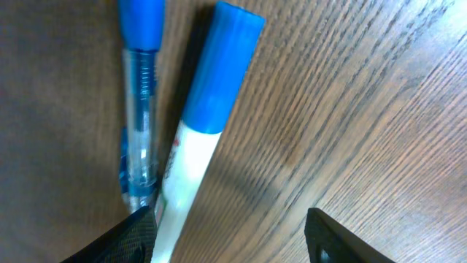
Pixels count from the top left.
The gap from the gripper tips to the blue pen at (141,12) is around 7.8 centimeters.
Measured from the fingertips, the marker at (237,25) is 7.1 centimeters away.
